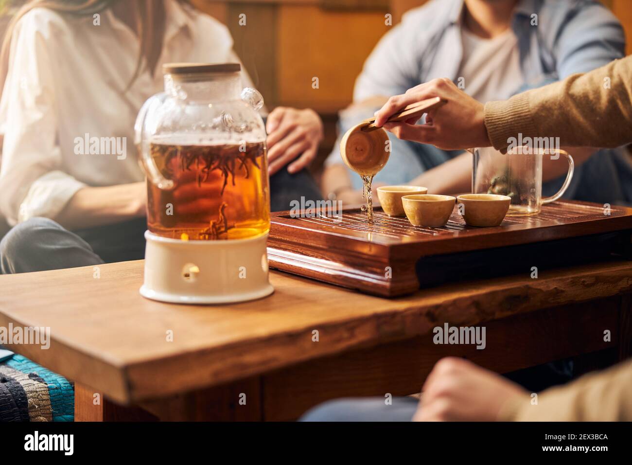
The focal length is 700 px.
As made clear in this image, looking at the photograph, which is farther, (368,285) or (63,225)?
(63,225)

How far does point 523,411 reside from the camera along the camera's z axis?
0.70m

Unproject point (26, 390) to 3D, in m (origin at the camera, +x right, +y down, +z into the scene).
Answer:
(-0.59, 0.32, 1.44)

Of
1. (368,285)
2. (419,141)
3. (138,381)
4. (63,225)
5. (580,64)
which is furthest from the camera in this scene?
(580,64)

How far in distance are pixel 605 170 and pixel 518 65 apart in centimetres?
50

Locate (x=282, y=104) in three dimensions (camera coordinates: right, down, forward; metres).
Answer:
(-0.15, -0.58, 3.19)

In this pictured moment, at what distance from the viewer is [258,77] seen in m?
2.84

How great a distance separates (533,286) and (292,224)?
441 mm

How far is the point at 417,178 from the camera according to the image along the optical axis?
2.58 meters

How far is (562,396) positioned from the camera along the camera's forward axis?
2.25ft

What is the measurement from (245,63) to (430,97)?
142 cm

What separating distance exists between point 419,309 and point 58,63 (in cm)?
148

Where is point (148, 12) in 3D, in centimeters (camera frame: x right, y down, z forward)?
(-53, -69, 221)

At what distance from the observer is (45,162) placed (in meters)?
2.01

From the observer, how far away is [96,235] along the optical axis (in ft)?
6.89

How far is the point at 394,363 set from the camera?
112 centimetres

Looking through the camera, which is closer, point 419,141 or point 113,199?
point 419,141

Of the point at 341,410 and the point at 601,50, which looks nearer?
the point at 341,410

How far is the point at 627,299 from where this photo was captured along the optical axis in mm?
1413

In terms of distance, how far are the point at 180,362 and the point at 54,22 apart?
1.55m

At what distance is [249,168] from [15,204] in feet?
3.79

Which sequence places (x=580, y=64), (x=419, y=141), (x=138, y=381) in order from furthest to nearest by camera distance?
(x=580, y=64) > (x=419, y=141) > (x=138, y=381)

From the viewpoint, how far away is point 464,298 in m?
1.13
